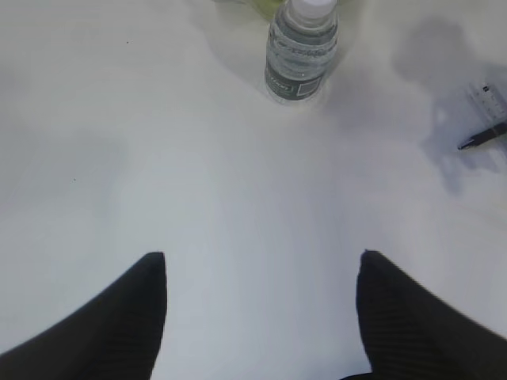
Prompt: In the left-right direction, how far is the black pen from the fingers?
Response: 23.6 cm to the right

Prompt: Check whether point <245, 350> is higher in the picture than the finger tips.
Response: No

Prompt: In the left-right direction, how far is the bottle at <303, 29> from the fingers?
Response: 3.3 cm to the right

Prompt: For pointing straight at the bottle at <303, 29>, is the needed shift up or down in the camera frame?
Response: Up

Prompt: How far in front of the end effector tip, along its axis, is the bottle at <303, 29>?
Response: About 21.2 cm

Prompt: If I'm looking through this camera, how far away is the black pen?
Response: About 42.0 cm

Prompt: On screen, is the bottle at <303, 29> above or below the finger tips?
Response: Above

